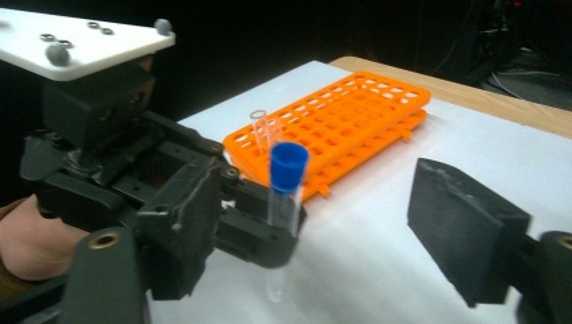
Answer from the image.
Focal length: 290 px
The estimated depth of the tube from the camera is 13 cm.
